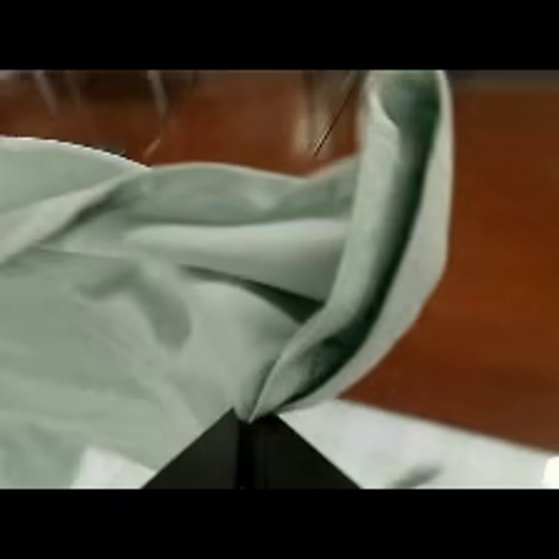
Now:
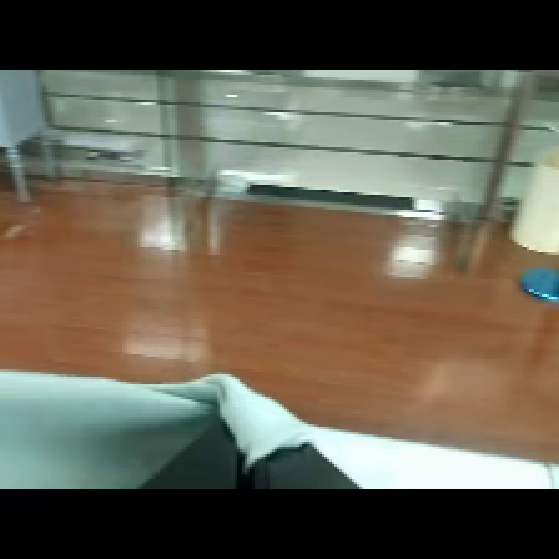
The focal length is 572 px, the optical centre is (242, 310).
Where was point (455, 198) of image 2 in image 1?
out of view
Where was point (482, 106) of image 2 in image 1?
out of view
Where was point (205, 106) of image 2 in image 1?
out of view
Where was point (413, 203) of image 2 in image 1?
out of view
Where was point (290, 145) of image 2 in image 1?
out of view
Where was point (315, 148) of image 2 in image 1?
out of view
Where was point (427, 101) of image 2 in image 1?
out of view
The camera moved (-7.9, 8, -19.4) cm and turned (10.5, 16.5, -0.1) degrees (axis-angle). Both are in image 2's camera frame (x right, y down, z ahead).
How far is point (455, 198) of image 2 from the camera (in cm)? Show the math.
Same point in image 1: out of view, so can't triangulate
Estimated depth ≈ 134.4 cm
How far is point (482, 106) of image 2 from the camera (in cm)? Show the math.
Same point in image 1: out of view, so can't triangulate
Estimated depth ≈ 120.4 cm
